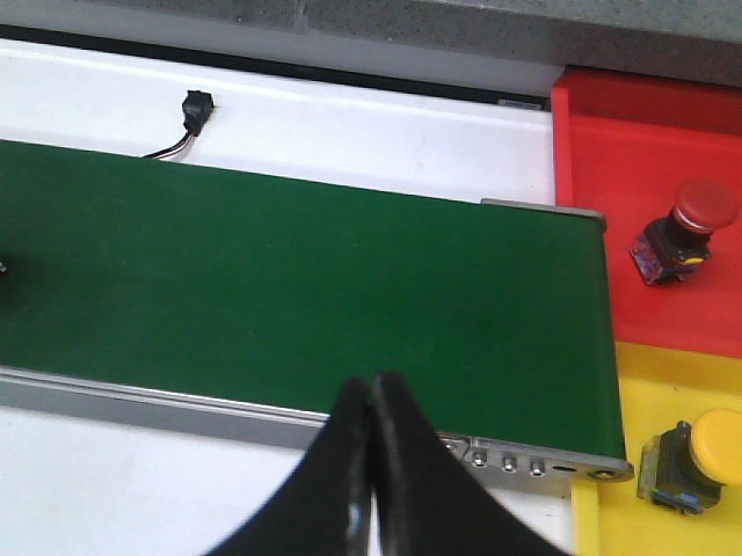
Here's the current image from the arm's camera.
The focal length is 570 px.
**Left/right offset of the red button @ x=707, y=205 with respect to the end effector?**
Estimate: 20.5 centimeters right.

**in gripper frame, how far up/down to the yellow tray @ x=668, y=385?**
Shift 12.5 centimeters down.

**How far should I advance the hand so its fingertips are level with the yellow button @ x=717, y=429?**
13.4 centimeters from the fingertips.

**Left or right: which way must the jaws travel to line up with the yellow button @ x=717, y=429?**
My answer: right.

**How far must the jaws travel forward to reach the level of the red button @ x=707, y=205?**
About 23.7 centimeters, forward only.

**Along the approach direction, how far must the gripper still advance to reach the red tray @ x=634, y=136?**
That'd be 38.8 centimeters.

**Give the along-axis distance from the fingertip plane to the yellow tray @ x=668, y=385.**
About 20.8 centimeters.

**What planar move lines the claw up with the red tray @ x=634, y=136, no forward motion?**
Slide 22.4 centimeters right and 0.4 centimeters up.

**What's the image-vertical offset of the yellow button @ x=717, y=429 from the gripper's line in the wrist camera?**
A correction of 10.3 centimeters down.

